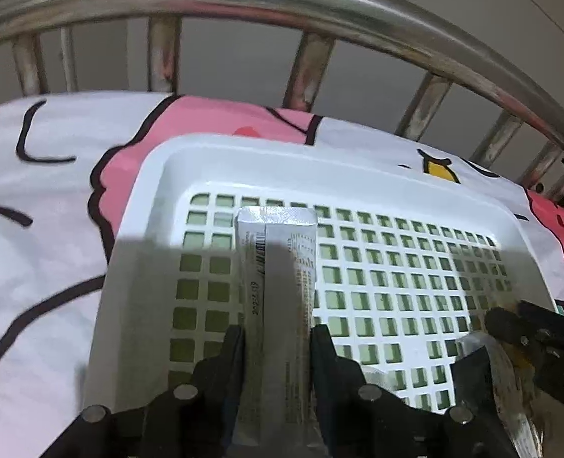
Estimate depth: the spot at column 322, row 205. In inches, please. Reply in plain English. Around 8.0 in.
How far does the spot at column 244, row 60 lie from the point of view of this shot in inches? Reply in plain English. Roughly 9.8 in.
distance camera the spot at column 508, row 236
In inches, please. Reply in plain English. Roughly 9.2 in.
Determine whether the spot at column 187, row 223 is positioned farther from the camera than the spot at column 136, row 445. Answer yes or no. Yes.
depth of the spot at column 128, row 105
In inches, please. Reply in plain English. It's 8.8 in away.
How far is the spot at column 328, row 49 from where the picture was taken in inches? Reply in plain English. Depth: 9.6 in.
